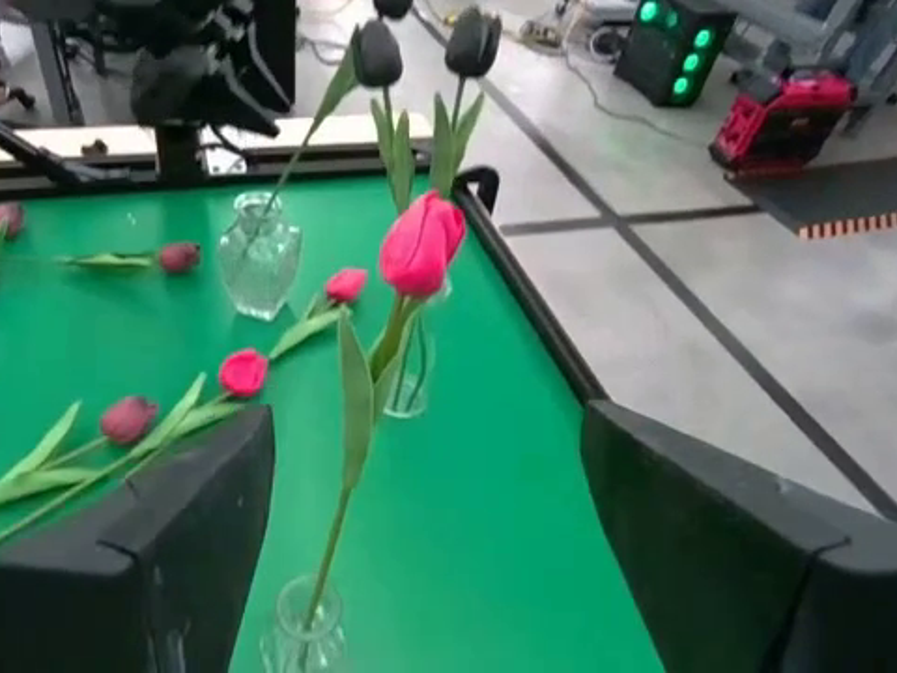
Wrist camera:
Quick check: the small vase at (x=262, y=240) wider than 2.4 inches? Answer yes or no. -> yes
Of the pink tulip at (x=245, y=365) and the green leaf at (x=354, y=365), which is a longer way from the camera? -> The pink tulip is further away.
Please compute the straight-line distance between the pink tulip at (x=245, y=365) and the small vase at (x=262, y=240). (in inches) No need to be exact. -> Straight line: 5 inches.
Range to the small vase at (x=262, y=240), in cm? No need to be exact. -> Roughly 58 centimeters.
